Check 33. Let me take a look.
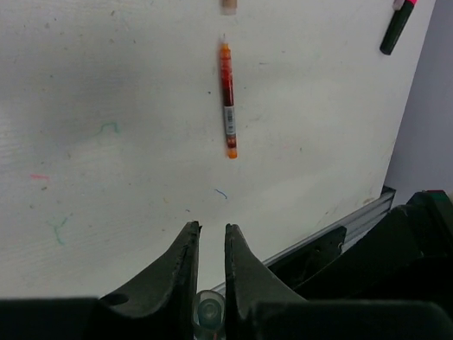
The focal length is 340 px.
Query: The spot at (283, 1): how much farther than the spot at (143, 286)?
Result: About 24.9 cm.
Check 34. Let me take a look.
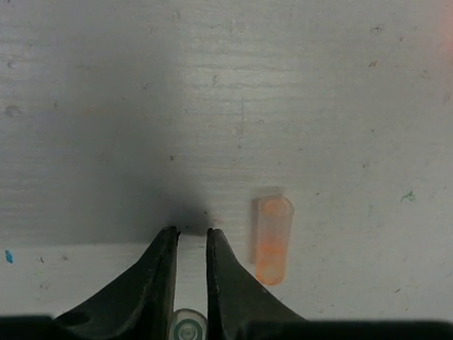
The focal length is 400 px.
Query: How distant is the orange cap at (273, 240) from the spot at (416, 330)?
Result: About 12.1 cm.
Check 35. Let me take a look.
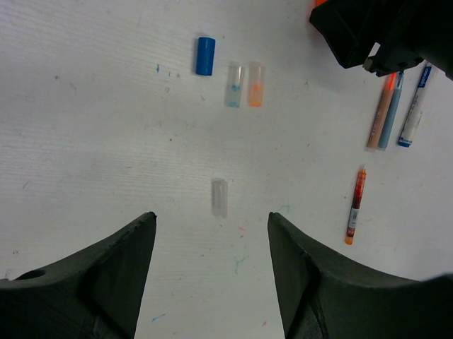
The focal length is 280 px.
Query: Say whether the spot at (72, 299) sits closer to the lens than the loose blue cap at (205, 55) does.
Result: Yes.
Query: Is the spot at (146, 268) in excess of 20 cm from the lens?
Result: No.
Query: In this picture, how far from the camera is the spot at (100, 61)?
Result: About 21.9 cm.
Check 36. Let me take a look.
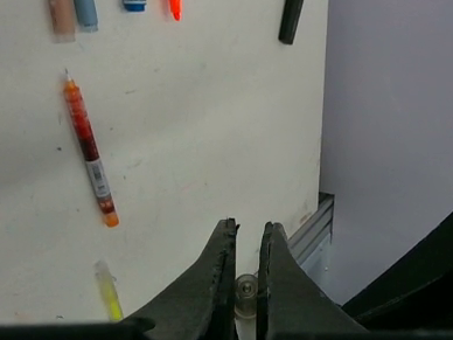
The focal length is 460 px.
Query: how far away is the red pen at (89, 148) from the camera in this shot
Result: About 32.4 cm.
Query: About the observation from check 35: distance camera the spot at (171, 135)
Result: About 25.9 cm.
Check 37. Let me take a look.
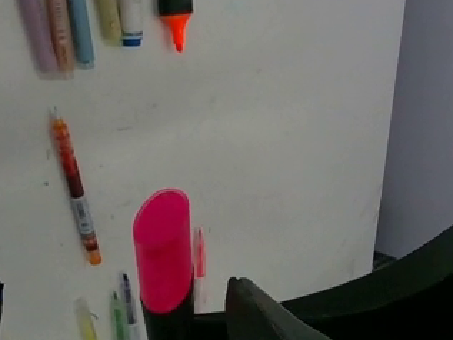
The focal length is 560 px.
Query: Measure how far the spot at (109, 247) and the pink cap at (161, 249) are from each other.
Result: About 26.4 cm.
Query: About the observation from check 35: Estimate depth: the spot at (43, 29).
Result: About 19.9 cm.
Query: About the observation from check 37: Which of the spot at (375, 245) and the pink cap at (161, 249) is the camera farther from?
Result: The spot at (375, 245).
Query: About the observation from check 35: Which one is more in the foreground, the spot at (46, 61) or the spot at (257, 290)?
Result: The spot at (46, 61).
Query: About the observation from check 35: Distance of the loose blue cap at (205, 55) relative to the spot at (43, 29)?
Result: About 12.1 cm.
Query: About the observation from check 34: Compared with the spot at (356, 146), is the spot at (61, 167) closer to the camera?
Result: Yes.
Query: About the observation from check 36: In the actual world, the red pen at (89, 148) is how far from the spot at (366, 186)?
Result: About 54.8 cm.
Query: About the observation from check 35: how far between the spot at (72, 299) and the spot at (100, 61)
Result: About 20.5 cm.
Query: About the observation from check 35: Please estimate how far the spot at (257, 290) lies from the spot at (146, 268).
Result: About 27.2 cm.
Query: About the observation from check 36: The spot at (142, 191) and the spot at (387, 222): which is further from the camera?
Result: The spot at (387, 222).
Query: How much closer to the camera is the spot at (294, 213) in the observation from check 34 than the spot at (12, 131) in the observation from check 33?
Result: 6.2 cm.
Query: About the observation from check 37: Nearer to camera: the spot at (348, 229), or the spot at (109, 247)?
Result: The spot at (109, 247).
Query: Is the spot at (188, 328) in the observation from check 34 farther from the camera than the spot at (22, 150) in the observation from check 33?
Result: No.
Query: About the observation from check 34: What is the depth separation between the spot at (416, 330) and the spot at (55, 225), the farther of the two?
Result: About 10.0 cm.
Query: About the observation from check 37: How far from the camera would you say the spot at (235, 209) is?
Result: About 52.0 cm.
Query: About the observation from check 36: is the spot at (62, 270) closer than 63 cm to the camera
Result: Yes.
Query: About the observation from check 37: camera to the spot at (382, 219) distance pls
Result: About 80.0 cm.
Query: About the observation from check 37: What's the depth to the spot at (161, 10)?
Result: About 39.3 cm.
